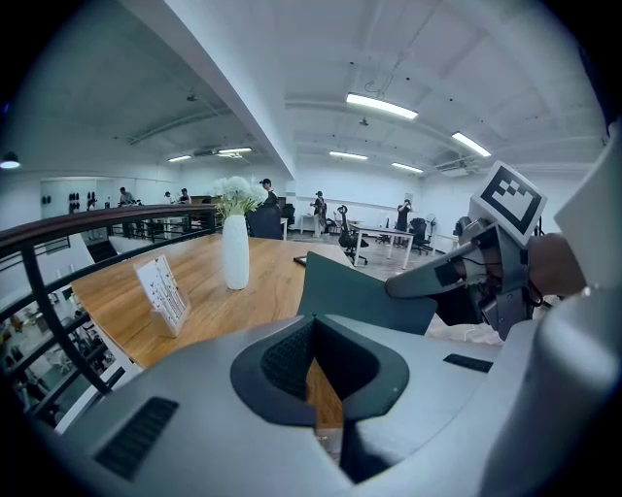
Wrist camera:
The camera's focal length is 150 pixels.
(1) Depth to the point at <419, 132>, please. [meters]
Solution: The point at <419, 132> is at a depth of 2.74 m.
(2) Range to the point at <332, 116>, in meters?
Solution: The point at <332, 116> lies at roughly 3.00 m from the camera.
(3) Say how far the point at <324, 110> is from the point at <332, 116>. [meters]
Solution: The distance of the point at <324, 110> from the point at <332, 116> is about 0.43 m.
